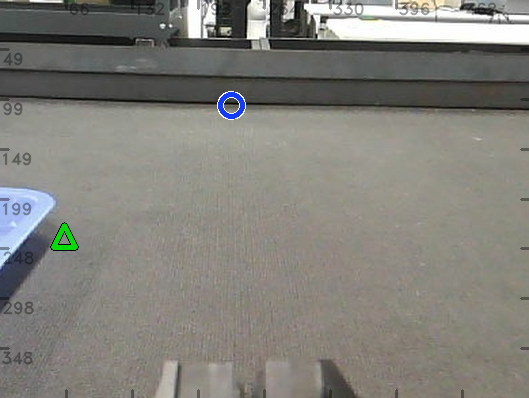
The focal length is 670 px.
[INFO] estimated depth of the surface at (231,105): 40 inches.
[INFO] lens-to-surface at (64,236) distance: 21 inches.
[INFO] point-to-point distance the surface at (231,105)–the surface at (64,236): 20 inches.
